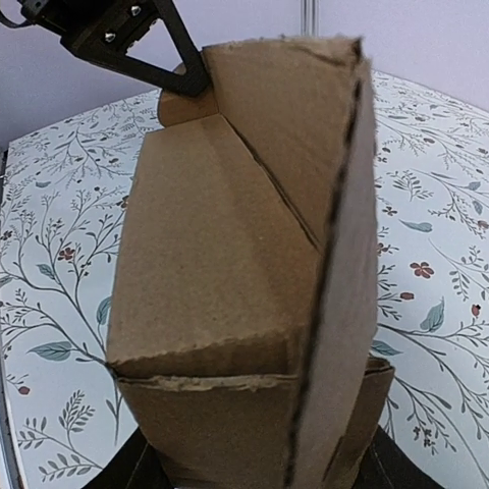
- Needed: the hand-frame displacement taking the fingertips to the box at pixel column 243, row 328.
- left by 0.3 cm; up by 4.8 cm; back by 1.4 cm
